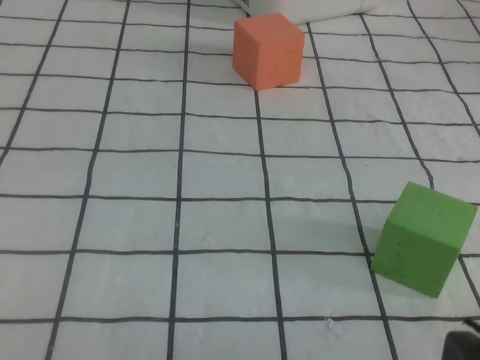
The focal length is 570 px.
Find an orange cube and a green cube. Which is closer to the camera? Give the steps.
Orange cube: at (269, 50), depth ≈ 41.0 cm
Green cube: at (424, 239), depth ≈ 27.8 cm
Compare the depths: 27.8 < 41.0
Closer: green cube
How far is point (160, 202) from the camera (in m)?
0.34
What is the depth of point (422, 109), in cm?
42.9
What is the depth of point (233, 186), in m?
0.35
